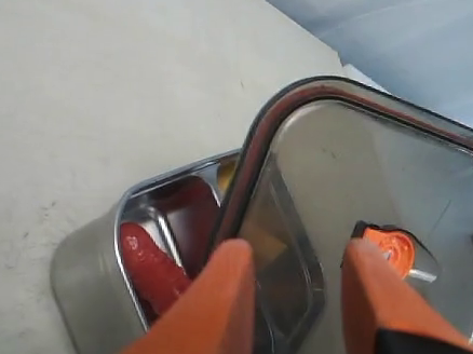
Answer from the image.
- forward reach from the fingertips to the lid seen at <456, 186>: 10.8 cm.
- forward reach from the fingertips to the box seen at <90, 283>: 13.0 cm.
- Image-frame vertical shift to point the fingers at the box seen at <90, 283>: Down.
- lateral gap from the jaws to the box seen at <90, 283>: Left: 10.5 cm.
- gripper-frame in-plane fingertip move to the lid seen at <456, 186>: Right: 6.9 cm and down: 2.8 cm.
